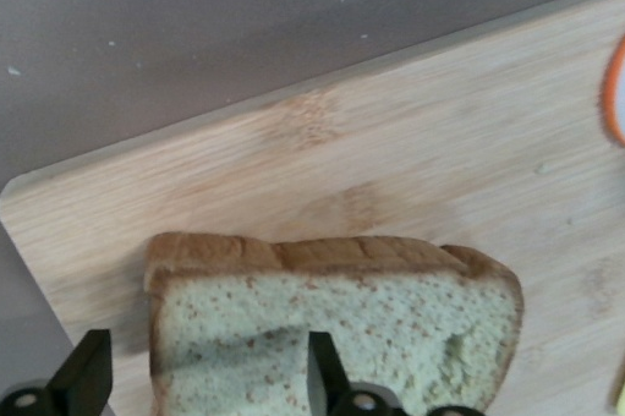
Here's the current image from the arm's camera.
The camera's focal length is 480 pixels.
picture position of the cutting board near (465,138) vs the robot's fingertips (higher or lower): Higher
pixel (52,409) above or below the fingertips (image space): Below
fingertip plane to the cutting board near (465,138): 0.6 cm
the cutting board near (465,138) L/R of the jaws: Right
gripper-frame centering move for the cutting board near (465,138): 8.7 cm to the right, then 7.4 cm up
